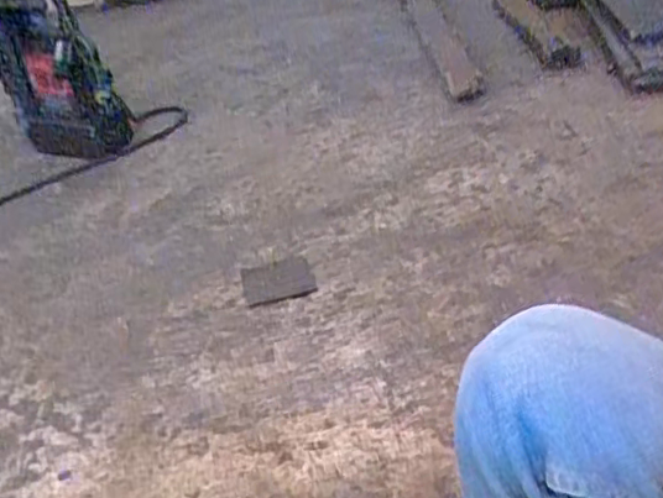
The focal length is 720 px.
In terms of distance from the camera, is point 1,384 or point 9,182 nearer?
point 1,384

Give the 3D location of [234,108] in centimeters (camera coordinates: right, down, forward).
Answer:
(-26.5, -38.5, 198.1)

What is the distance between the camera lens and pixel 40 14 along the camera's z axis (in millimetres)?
1192

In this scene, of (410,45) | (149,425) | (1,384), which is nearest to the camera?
(149,425)

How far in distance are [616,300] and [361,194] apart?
50.6 centimetres

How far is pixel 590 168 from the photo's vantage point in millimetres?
1469

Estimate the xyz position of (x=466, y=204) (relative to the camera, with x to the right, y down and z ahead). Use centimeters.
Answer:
(25.9, -8.5, 138.5)

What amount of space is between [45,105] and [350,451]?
3.304ft

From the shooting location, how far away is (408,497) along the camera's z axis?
84.4 cm

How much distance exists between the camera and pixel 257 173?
1472 millimetres

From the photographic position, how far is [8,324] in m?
1.181

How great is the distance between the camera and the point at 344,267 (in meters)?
1.229

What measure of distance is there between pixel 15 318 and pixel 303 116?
1003 mm

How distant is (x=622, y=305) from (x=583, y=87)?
2.739 feet

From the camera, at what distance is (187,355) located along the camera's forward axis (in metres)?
1.075

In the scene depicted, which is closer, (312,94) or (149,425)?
(149,425)

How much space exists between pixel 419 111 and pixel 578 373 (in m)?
1.314

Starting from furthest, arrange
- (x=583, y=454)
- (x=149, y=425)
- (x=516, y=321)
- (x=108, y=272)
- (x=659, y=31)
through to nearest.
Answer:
(x=659, y=31), (x=108, y=272), (x=149, y=425), (x=516, y=321), (x=583, y=454)

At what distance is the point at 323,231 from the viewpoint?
51.66 inches

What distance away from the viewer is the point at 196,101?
4.951 ft

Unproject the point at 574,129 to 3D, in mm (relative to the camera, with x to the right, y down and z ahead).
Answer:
(545, -269, 1621)

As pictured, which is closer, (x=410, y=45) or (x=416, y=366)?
(x=416, y=366)

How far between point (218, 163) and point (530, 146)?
663 millimetres
